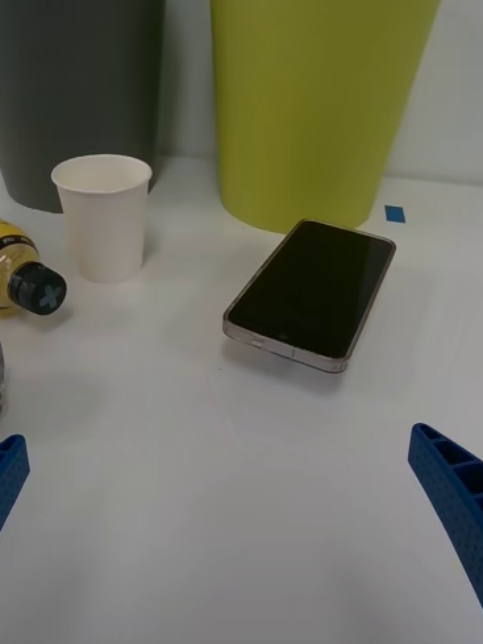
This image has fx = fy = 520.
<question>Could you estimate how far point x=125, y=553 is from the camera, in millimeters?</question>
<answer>234 mm</answer>
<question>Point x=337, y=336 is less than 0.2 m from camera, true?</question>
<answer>No</answer>
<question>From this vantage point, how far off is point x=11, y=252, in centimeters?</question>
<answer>33.3 cm</answer>
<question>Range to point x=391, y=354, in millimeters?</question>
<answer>357 mm</answer>
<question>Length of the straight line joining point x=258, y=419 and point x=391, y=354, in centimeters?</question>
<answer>11.2 cm</answer>
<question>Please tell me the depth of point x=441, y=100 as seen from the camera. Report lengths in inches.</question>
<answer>21.8 in</answer>
